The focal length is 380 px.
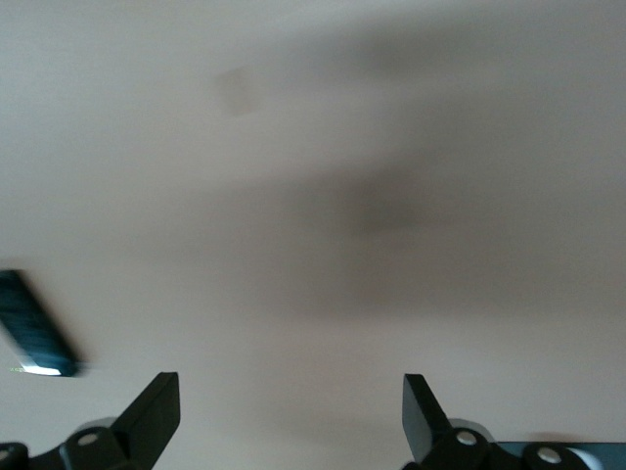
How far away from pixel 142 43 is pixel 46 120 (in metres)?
0.118

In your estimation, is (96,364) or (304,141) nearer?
(304,141)

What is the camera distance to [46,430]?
24.38 inches

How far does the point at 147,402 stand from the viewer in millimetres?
124

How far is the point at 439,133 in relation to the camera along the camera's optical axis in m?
0.255

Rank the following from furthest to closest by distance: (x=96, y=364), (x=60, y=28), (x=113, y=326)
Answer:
(x=96, y=364) > (x=113, y=326) > (x=60, y=28)

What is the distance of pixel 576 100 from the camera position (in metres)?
0.229

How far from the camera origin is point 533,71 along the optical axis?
226 millimetres

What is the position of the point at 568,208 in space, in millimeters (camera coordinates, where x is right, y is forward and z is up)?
(178, 265, 22)

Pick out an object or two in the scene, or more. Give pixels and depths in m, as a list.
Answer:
- long black phone (34, 330): 0.459 m

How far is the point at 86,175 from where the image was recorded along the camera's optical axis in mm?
330

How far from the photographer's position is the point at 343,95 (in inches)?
10.00

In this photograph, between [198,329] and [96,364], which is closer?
[198,329]

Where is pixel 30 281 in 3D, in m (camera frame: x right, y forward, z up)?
(-0.320, 0.422, -0.047)

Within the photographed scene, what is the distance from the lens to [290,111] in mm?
266

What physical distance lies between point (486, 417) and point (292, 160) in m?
0.335

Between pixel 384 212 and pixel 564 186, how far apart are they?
124mm

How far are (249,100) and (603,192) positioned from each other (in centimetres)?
25.1
